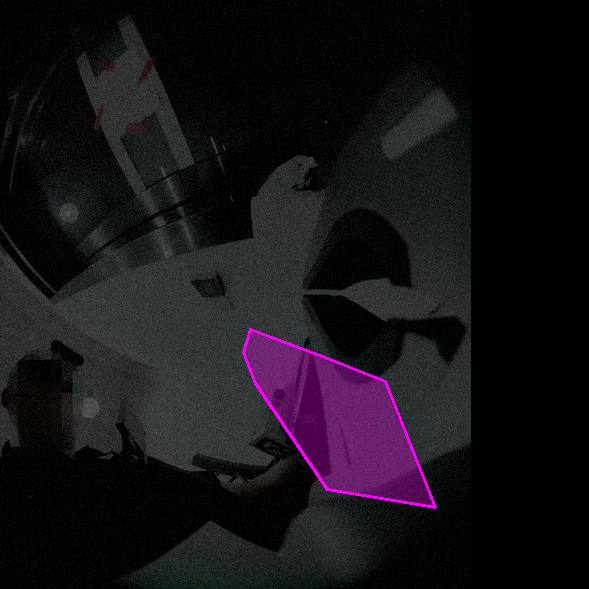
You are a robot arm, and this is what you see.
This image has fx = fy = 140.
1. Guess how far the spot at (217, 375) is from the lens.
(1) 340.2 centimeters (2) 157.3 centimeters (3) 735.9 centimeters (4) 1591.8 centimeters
(2)
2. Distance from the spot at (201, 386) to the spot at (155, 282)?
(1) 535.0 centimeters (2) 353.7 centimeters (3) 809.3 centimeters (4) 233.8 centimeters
(4)
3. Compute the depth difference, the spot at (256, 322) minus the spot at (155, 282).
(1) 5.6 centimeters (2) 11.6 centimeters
(2)
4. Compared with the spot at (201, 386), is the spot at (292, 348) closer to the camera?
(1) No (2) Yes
(2)
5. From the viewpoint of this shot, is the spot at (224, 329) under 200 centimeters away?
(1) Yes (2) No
(1)
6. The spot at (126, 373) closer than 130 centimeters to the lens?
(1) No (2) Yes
(1)
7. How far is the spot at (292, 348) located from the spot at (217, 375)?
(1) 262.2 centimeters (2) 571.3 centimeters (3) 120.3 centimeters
(3)
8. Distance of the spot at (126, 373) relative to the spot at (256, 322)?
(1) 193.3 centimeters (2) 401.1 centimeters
(2)
